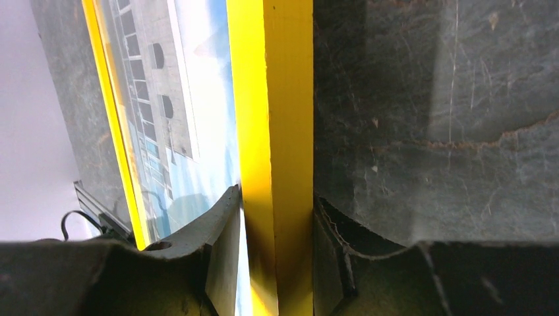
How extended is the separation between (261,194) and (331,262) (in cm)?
4.3

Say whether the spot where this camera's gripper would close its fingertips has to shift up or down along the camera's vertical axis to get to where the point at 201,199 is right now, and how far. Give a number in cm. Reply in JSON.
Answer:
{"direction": "down", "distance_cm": 2.0}

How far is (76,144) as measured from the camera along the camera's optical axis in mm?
595

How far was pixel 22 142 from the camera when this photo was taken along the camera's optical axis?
63.6 cm

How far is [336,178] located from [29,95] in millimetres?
764

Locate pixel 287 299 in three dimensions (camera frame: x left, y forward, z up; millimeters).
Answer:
(-4, 118, -58)

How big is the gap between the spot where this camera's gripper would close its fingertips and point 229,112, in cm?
7.5

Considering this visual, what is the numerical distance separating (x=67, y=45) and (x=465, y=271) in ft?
1.939

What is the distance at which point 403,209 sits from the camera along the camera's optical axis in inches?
5.53

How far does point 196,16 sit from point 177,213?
0.644 feet

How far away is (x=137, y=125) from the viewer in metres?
0.313

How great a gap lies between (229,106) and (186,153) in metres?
0.083

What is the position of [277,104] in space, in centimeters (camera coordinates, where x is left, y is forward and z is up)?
(0.0, 10.1, 1.9)

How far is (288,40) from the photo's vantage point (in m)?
0.098

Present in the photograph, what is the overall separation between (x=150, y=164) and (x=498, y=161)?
1.012 ft

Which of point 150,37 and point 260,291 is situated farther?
point 150,37

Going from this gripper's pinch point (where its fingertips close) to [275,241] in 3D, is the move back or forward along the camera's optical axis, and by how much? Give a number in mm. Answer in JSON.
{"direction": "back", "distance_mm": 39}

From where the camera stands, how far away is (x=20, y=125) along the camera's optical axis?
628 mm

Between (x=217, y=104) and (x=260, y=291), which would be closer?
(x=260, y=291)

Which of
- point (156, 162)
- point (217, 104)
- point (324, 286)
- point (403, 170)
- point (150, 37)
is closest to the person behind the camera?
point (324, 286)

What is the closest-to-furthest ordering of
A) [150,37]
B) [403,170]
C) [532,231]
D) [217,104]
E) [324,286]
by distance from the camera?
[324,286]
[532,231]
[403,170]
[217,104]
[150,37]

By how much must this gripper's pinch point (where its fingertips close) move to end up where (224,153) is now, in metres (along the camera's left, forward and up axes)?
(0.039, 0.066, 0.021)

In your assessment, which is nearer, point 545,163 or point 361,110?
point 545,163

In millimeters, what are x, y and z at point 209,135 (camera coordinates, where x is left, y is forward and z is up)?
(54, 224, 18)

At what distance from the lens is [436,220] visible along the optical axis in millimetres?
131

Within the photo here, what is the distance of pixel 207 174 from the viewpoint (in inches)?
9.41

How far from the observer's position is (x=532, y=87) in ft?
0.320
